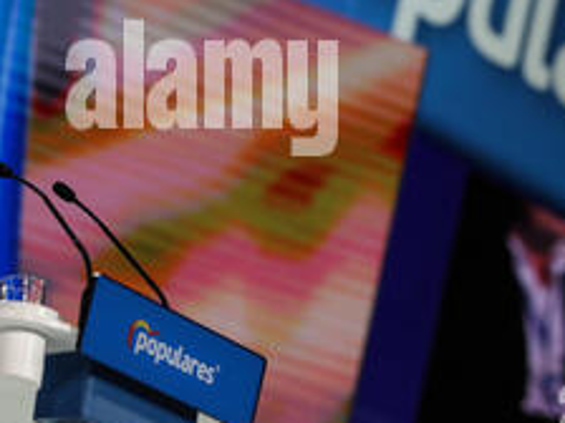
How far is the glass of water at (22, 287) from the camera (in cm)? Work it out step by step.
Edge pixels: (0, 285), (46, 290)
Actual size: about 7.7 cm
Size in pixels = sqrt((46 - 0)^2 + (290 - 285)^2) = 46 px
Focal length: about 3560 px
Distance from the camera = focal length * actual size / size in pixels = 3560 * 7.7 / 46 = 595.9 cm
